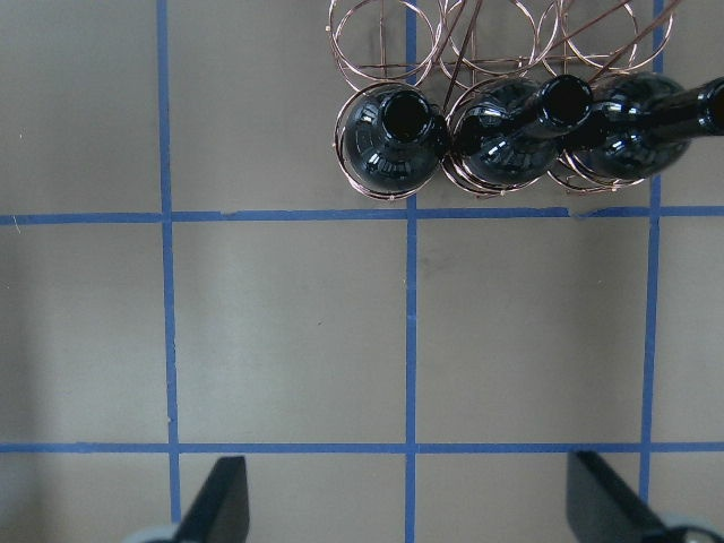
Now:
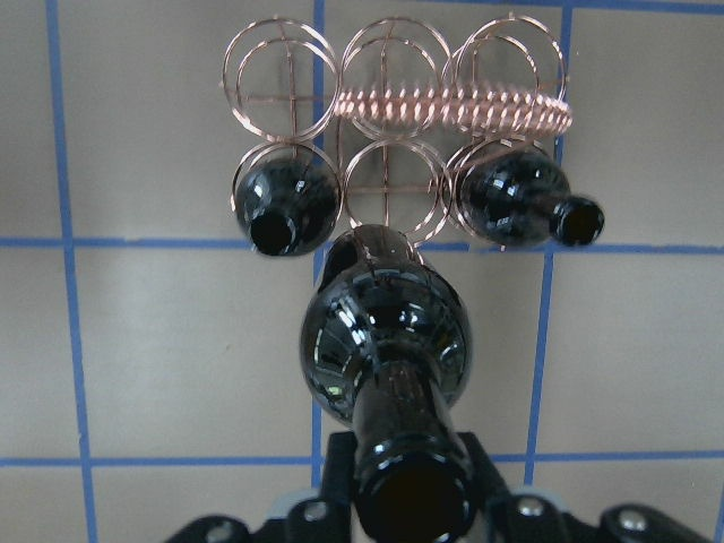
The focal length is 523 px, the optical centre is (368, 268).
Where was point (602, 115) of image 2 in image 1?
[701, 72]
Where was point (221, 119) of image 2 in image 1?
[315, 92]
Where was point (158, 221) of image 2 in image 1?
[253, 194]
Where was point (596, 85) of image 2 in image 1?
[693, 42]
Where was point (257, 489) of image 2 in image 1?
[348, 479]
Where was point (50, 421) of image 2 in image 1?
[140, 402]
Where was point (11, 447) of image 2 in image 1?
[101, 430]
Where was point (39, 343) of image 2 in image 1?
[133, 320]
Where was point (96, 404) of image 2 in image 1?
[186, 384]
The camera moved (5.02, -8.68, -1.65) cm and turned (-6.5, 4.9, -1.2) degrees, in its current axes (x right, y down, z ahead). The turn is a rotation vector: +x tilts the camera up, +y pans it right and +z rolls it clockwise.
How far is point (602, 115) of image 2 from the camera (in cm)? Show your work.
In image 1: (701, 72)
Lens distortion: small
With the camera's turn undone = (701, 72) rotated by (6.5, -4.9, 1.2) degrees = (660, 20)
Parallax in y = 20 - 115 = -95 px
Pixels from centre = 20 - 268 = -248 px
Depth = (focal length · move down - pixels from centre · move ahead) / parallax = (523 · (-8.68) - (-248) · (-1.65)) / (-95) = (-4539.64 - 409.2) / (-95) = -4948.84 / (-95) = 52.1 cm
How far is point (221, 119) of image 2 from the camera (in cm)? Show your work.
In image 1: (315, 92)
Lens distortion: small
With the camera's turn undone = (315, 92) rotated by (6.5, -4.9, 1.2) degrees = (270, 19)
Parallax in y = 19 - 119 = -100 px
Pixels from centre = 19 - 268 = -249 px
Depth = (focal length · move down - pixels from centre · move ahead) / parallax = (523 · (-8.68) - (-249) · (-1.65)) / (-100) = (-4539.64 - 410.85) / (-100) = -4950.49 / (-100) = 49.5 cm
